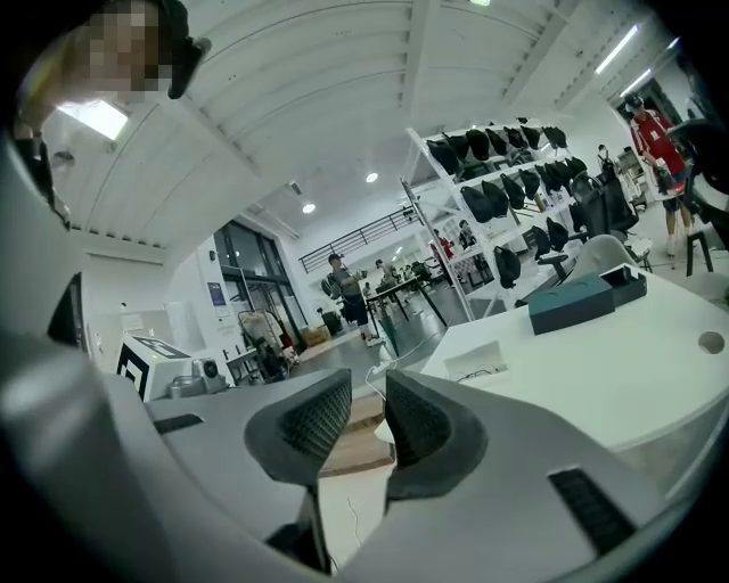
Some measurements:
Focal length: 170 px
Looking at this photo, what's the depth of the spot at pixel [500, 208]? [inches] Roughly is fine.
Roughly 34 inches from the viewpoint.

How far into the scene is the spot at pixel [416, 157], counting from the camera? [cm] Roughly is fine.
The spot at pixel [416, 157] sits about 114 centimetres away.

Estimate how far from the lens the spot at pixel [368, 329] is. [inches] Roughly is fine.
108 inches.

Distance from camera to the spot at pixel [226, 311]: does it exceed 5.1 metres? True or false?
False.

